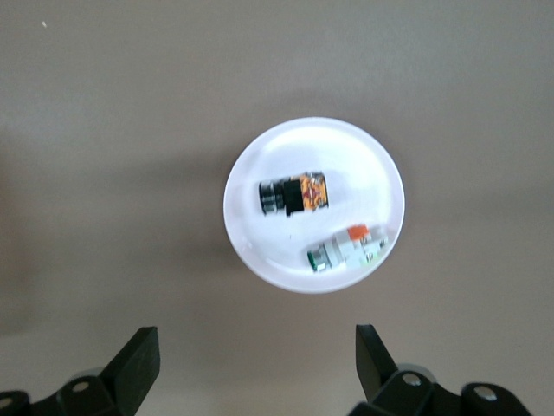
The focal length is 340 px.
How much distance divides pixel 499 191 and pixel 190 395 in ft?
1.461

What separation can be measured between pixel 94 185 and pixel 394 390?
364mm

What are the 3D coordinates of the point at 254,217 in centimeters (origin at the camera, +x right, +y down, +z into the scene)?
(-2.6, 0.8, 36.2)

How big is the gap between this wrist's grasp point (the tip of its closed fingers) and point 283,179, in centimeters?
20.6

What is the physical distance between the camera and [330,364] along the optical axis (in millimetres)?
414

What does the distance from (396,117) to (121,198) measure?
11.94 inches

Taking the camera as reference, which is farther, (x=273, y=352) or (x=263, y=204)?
(x=273, y=352)

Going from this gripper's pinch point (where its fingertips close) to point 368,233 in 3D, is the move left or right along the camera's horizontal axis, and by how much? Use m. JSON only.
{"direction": "right", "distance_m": 0.102}

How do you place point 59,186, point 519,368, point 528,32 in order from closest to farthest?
point 528,32, point 59,186, point 519,368

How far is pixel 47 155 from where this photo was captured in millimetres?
358

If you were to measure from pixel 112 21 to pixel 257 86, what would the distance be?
151 millimetres

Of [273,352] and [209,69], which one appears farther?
[273,352]

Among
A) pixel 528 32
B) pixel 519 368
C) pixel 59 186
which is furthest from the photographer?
pixel 519 368

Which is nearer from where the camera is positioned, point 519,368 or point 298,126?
point 298,126

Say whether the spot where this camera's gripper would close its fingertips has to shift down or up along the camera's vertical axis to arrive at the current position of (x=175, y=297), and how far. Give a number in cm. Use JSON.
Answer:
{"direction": "down", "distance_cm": 4.6}

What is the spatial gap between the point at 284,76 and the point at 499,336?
38.6cm

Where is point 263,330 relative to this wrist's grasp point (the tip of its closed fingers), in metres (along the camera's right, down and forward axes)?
(-0.008, 0.087, 0.242)

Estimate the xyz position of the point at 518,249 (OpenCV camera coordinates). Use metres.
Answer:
(0.261, 0.043, 0.362)

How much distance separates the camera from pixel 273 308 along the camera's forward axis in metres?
0.396

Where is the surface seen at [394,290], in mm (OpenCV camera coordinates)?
(132, 93, 383)

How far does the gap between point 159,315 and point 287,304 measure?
0.516 ft

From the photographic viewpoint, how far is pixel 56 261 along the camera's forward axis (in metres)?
0.393

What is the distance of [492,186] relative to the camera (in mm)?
345

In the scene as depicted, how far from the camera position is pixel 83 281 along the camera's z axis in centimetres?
39.8

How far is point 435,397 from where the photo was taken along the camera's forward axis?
0.099 metres

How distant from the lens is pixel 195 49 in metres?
0.322

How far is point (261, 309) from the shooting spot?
1.304ft
